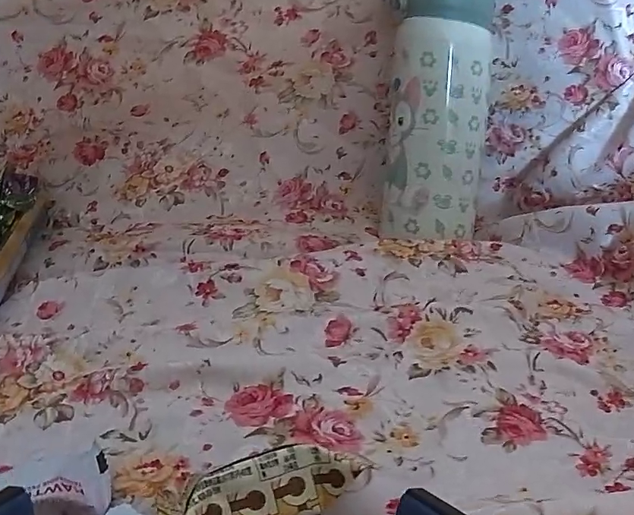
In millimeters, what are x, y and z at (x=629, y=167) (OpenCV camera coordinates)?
(199, -64, 319)

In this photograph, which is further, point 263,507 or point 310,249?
point 310,249

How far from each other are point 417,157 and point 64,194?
0.271m

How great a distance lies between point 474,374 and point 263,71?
0.259 m

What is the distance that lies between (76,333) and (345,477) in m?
0.175

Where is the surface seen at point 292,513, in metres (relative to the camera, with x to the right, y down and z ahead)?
(-0.006, 0.073, 0.152)

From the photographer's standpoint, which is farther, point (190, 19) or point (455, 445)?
point (190, 19)

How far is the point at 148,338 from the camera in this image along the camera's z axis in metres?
0.262

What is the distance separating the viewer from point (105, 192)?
418 mm

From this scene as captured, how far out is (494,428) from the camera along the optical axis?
213 millimetres

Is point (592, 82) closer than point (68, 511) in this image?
No

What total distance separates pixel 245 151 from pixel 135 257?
0.130 meters

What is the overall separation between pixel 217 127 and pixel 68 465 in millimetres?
294

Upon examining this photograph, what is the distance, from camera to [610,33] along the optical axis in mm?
307

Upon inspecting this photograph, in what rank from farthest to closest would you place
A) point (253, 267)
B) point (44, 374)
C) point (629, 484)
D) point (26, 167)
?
1. point (26, 167)
2. point (253, 267)
3. point (44, 374)
4. point (629, 484)

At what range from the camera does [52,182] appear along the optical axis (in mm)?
421

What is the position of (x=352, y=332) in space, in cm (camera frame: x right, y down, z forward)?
(1.7, 3.5, 26.8)

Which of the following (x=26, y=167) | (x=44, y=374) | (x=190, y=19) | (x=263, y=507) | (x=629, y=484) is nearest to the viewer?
(x=263, y=507)

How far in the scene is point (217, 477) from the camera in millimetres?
154

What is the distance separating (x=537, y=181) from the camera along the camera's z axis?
0.375m

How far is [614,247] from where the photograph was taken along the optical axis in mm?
309

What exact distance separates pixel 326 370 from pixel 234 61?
24.1 cm

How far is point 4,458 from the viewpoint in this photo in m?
0.192
